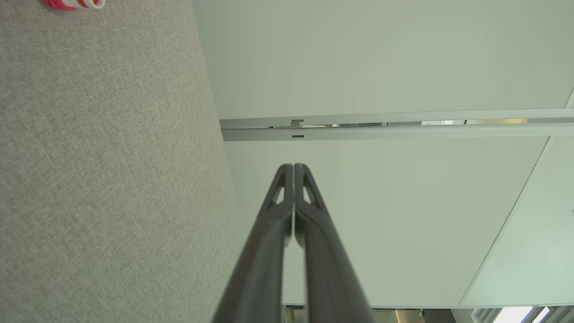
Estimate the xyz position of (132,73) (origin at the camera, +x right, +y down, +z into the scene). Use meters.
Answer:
(-0.126, -0.073, 0.201)

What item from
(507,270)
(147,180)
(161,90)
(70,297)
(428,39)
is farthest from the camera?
(507,270)

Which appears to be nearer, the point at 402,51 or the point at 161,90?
the point at 161,90

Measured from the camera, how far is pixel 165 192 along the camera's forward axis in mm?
242

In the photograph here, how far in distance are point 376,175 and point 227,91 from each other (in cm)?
49.4

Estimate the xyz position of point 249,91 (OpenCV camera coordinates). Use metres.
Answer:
(-0.098, -0.187, 0.664)

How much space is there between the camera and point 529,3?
0.499 m

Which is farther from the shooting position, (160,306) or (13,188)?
(160,306)

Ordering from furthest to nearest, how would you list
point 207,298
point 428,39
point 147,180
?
point 428,39 → point 207,298 → point 147,180

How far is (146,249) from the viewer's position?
0.213 meters

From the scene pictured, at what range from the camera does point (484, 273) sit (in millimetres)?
915

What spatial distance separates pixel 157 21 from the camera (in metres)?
0.235

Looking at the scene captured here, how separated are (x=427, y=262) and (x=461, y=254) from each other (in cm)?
11.5

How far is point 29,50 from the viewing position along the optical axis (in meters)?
0.125

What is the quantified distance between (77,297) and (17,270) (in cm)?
4.5

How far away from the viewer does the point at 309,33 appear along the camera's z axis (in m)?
0.579

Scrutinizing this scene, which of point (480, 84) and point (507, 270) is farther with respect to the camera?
point (507, 270)

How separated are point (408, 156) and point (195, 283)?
63.4 centimetres

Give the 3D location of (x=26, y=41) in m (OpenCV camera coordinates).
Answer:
(-0.138, -0.064, 0.123)

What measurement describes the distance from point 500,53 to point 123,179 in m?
0.763

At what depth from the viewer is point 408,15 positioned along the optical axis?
0.540m

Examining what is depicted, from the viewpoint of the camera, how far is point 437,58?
57.5 centimetres

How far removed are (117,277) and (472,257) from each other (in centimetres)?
108.2
